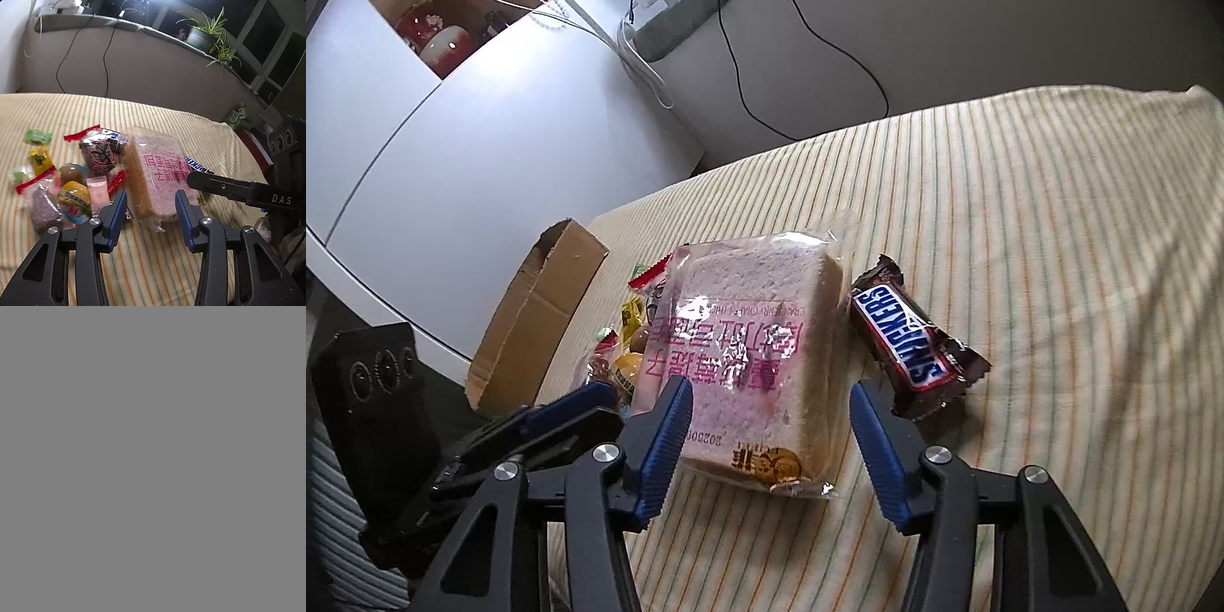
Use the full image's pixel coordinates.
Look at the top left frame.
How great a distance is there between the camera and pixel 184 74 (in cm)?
59.0

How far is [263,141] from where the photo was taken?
3.021 feet

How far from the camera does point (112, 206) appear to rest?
0.303ft

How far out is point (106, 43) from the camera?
15.77 inches

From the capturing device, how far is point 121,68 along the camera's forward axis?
50.3 centimetres

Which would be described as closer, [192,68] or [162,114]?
[162,114]

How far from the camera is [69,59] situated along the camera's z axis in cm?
39.1

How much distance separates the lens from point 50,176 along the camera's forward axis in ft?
0.394

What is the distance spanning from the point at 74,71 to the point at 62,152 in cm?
45.3

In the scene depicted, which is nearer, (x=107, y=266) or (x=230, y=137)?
(x=107, y=266)

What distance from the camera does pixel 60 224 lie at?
9.2 cm

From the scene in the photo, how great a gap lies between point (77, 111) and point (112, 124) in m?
0.071

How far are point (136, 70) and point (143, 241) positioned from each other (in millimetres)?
589

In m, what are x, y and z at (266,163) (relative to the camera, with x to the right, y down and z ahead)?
(0.696, 0.061, 0.687)

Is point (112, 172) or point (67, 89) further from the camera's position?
point (67, 89)

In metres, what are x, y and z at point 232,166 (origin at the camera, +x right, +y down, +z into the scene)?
(0.185, 0.029, 0.301)
